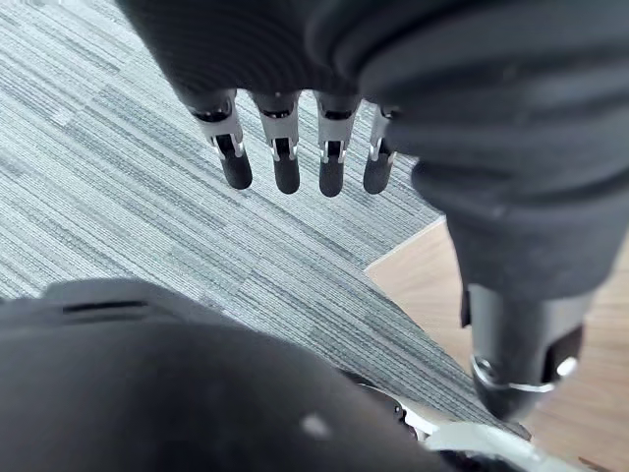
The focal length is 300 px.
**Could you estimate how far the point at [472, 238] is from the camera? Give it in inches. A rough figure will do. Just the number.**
2

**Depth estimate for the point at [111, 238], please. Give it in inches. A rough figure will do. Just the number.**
21

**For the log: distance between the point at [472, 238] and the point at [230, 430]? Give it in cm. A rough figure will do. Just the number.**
4

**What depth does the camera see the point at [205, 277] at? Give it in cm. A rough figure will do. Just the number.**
54

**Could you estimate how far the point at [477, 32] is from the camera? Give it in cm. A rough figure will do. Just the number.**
4

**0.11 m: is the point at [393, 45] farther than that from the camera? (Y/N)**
N

